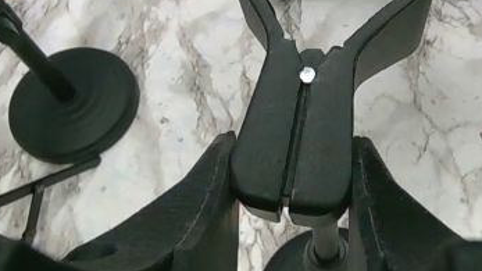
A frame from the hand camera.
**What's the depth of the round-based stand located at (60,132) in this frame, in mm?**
That's 456 millimetres.

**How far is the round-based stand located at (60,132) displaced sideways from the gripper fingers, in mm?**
Roughly 214 millimetres left.

